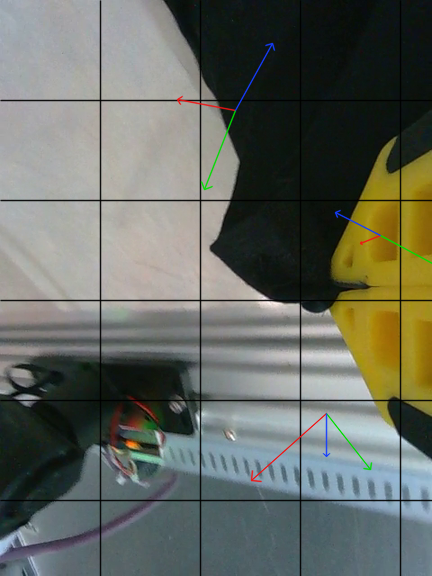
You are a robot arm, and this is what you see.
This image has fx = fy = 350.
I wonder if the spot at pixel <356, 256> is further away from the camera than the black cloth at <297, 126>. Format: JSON {"value": false}
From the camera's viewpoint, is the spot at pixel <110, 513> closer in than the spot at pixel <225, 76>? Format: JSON {"value": false}
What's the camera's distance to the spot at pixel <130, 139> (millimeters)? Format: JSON {"value_mm": 244}
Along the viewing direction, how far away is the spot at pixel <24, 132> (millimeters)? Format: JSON {"value_mm": 284}
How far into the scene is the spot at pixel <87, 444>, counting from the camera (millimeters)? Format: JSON {"value_mm": 283}
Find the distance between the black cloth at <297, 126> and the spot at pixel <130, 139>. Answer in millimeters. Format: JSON {"value_mm": 127}
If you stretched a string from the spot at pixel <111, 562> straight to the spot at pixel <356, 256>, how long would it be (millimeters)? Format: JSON {"value_mm": 547}
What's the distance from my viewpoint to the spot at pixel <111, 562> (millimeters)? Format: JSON {"value_mm": 453}
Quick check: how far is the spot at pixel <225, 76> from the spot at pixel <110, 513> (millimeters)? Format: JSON {"value_mm": 463}
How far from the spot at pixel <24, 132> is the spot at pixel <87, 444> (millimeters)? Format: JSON {"value_mm": 257}
